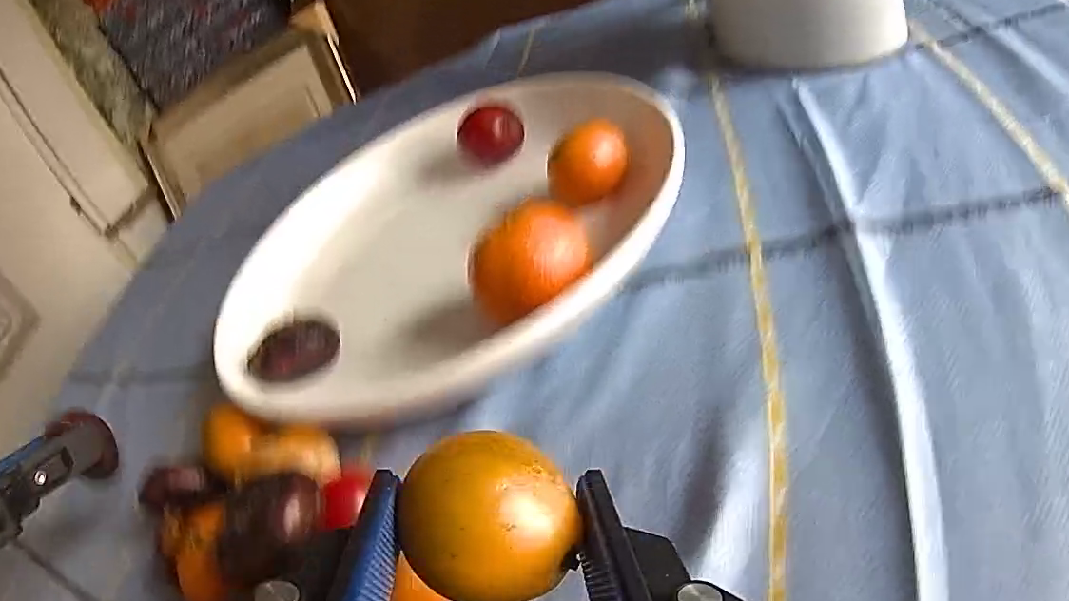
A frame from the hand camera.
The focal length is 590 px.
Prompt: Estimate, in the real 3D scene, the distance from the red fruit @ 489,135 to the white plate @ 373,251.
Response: around 97mm

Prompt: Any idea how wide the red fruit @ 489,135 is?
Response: around 37mm

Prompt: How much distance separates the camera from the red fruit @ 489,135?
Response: around 323mm

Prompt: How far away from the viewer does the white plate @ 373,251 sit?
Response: around 341mm

